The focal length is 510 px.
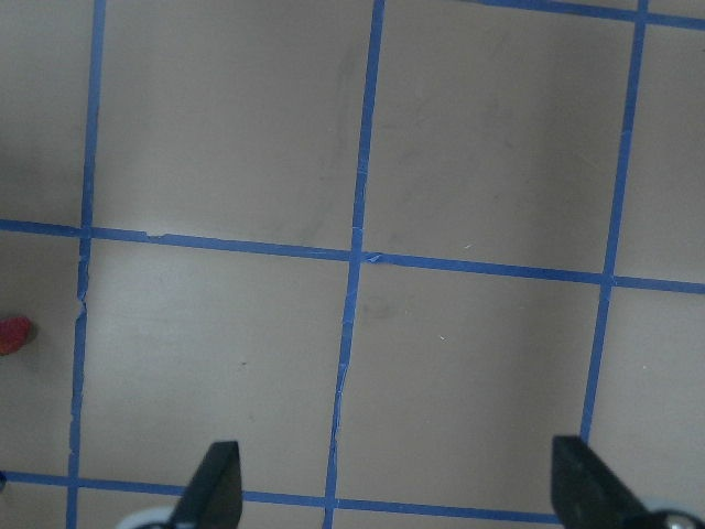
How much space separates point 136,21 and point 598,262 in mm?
469

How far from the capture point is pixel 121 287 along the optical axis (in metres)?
0.465

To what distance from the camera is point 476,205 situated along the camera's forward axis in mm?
467

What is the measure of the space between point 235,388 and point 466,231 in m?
0.259

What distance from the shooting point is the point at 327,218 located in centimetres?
46.4

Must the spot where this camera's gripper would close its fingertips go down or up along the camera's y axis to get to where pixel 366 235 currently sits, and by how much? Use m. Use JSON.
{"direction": "up", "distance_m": 0.086}

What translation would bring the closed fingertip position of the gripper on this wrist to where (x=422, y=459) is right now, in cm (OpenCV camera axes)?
(5.3, 12.6, 32.7)

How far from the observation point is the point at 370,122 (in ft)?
1.501

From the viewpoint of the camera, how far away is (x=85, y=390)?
0.472 meters

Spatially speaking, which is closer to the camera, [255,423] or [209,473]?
[209,473]

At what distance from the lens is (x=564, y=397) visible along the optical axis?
48.5 centimetres

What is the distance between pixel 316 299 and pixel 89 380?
8.78 inches

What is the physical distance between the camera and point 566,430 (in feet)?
1.603

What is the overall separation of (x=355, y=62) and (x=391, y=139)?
7.5 centimetres

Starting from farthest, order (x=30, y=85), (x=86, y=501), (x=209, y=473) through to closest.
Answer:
(x=86, y=501), (x=30, y=85), (x=209, y=473)

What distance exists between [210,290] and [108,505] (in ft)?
0.755

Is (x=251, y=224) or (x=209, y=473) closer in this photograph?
(x=209, y=473)

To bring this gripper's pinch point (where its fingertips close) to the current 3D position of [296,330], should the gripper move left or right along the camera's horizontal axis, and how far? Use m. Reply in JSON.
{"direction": "left", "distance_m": 0.065}

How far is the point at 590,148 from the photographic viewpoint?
0.464m

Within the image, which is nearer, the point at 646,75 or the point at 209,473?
the point at 209,473

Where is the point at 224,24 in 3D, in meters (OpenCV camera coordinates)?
(-0.114, -0.212, 0.447)

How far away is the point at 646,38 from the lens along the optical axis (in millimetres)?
457

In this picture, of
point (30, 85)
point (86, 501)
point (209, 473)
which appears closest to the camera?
point (209, 473)

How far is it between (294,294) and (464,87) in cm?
24.1

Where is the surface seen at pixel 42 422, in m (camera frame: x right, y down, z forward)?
(-0.290, 0.145, 0.474)

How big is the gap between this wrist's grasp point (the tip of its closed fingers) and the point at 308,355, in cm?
32.0

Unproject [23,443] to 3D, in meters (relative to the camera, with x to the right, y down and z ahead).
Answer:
(-0.309, 0.166, 0.475)
